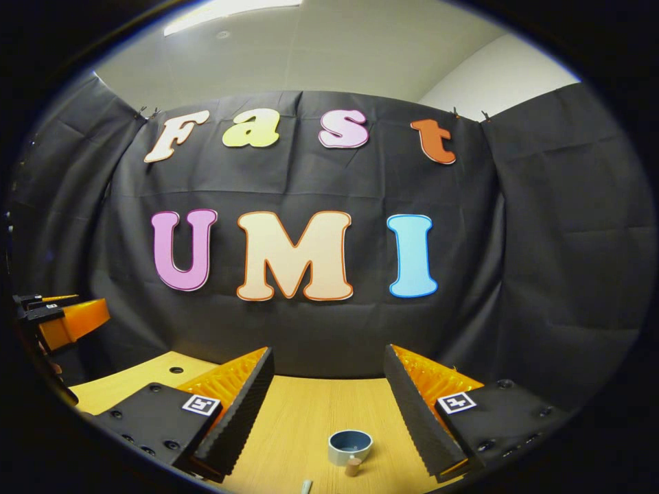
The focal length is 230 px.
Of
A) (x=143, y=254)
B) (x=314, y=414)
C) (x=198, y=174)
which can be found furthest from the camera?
(x=198, y=174)

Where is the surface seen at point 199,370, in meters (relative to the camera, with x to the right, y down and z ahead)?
(-0.484, 0.510, 0.586)

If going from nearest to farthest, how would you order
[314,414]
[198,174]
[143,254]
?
[314,414] → [143,254] → [198,174]

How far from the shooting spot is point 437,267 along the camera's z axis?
69.3 cm

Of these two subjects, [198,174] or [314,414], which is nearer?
[314,414]

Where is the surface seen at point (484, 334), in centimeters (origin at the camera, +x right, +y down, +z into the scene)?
(61.8, 39.2, 65.5)

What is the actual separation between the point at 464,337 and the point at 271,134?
1143 millimetres

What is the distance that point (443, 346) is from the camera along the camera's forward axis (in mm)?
663

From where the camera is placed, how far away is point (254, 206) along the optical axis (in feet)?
2.245

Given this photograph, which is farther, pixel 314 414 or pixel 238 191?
pixel 238 191

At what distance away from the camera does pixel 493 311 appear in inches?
26.24

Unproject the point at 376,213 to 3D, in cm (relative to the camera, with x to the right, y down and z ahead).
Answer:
(15.6, -12.8, 71.4)

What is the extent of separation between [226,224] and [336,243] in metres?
0.368

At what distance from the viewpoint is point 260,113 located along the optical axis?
0.710 meters

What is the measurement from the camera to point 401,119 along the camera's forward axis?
77.3cm

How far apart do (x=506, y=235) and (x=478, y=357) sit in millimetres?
581

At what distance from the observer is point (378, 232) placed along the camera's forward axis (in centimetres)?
70.8

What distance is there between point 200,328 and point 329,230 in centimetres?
59.3

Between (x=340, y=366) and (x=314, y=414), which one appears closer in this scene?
(x=314, y=414)

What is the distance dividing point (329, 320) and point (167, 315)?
58.2 cm

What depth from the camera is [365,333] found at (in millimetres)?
660

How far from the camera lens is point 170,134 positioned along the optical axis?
670mm

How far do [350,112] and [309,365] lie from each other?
1099mm
